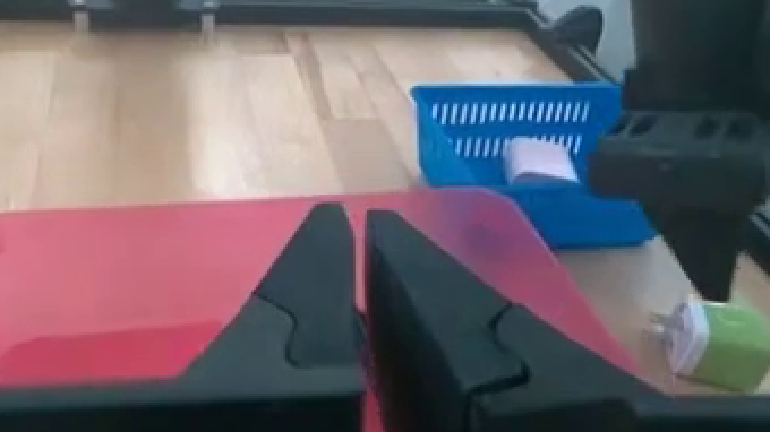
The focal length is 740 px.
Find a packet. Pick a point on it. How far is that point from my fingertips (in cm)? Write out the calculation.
Where the fingertips would meet: at (384, 252), depth ≈ 10.9 cm
Packet: at (540, 163), depth ≈ 46.6 cm
Forward = object depth − fingertip depth = 46.6 − 10.9 = 35.7 cm
Right of the fingertips ≈ 13.3 cm
Down from the fingertips ≈ 0.5 cm
Total distance = √(forward² + right² + down²) = √(35.7² + 13.3² + 0.5²) = 38.1 cm
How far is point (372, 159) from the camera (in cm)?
50.3
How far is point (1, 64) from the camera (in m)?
0.56
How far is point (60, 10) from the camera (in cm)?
62.8
